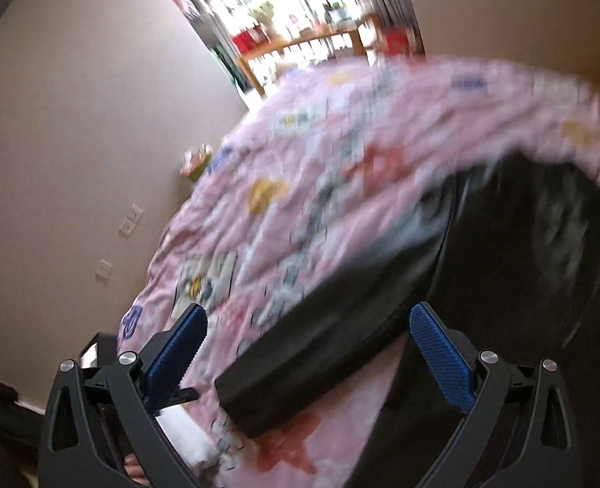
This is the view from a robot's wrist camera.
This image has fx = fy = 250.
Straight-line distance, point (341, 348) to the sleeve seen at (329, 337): 2.8 cm.
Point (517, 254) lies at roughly 28.3 cm from the camera.
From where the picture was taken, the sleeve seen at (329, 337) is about 37.5 cm away.
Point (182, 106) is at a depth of 131.7 cm.
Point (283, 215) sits 54.1 cm from the camera.
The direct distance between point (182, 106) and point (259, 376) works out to 159.1 cm.
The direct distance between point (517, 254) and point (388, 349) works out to 25.3 cm.
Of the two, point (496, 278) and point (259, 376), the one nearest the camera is point (496, 278).
